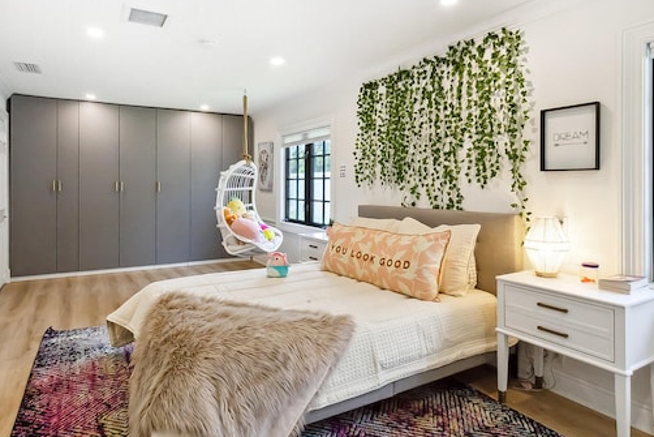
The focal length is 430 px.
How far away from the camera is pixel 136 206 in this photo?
589 cm

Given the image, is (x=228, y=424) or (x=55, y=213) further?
(x=55, y=213)

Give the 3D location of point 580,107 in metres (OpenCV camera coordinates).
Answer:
(1.40, -0.62, 2.44)

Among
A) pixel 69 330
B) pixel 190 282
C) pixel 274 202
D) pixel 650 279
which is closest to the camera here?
pixel 650 279

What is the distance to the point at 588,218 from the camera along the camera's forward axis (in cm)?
246

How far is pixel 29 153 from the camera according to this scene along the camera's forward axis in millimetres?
5212

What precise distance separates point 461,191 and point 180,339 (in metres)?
2.19

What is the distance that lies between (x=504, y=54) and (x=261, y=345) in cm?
236

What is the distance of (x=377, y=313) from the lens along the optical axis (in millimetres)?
2267

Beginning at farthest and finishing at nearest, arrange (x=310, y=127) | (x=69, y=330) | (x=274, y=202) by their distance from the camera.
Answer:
(x=274, y=202), (x=310, y=127), (x=69, y=330)

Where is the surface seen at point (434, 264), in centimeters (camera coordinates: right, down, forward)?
(64, 27, 260)

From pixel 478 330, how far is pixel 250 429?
4.84 feet

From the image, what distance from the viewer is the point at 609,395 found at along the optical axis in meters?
2.40

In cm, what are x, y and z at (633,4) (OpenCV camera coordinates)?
(155, -108, 223)

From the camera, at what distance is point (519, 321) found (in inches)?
92.9

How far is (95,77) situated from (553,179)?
428 cm

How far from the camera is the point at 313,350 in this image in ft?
6.26

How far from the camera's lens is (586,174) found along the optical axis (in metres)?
2.45

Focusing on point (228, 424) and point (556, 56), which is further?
point (556, 56)

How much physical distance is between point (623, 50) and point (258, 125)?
4.99 m

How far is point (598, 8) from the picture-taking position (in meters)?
2.37

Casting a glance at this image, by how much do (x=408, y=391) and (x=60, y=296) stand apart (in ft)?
12.9
